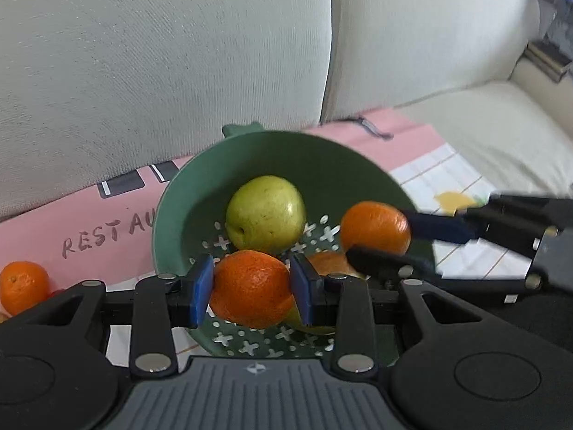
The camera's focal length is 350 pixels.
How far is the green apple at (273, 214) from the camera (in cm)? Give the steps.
True size ~ 6.2 cm
Endpoints: (227, 207), (305, 220)
Apparent size = sqrt((305 - 227)**2 + (220 - 207)**2) = 79 px
Depth = focal length * true size / apparent size = 350 * 6.2 / 79 = 27.5 cm
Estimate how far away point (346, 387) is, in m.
0.053
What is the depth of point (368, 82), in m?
0.468
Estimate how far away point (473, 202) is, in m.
0.367
